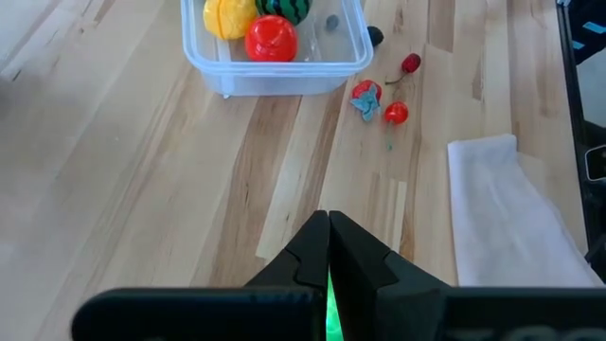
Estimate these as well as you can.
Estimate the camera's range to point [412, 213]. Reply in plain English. Close to 31.0 centimetres.
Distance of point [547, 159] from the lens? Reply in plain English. Depth: 37.9 centimetres.
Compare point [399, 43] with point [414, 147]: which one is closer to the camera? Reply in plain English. Point [414, 147] is closest.
